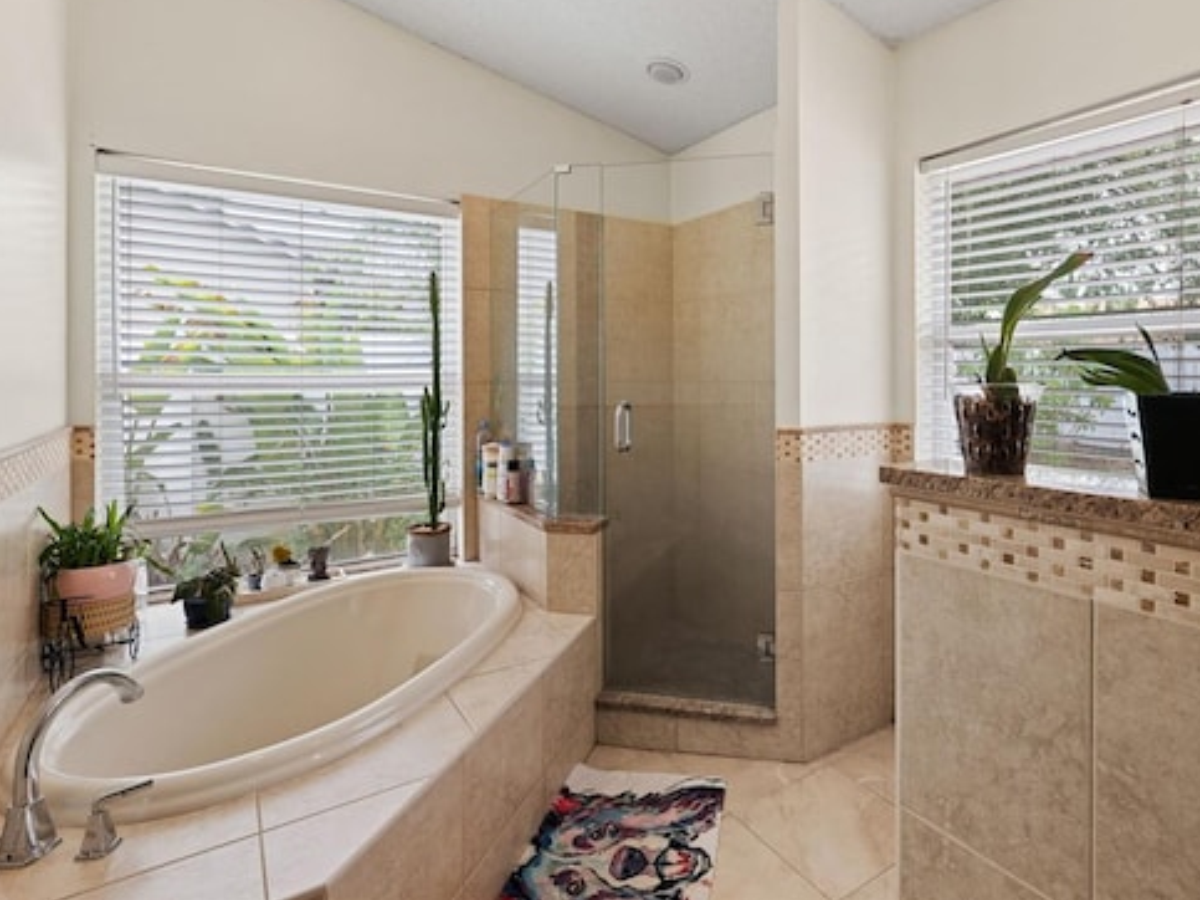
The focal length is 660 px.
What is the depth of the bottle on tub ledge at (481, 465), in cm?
277.9
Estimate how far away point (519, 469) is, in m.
2.557
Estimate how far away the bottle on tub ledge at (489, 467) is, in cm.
264.6
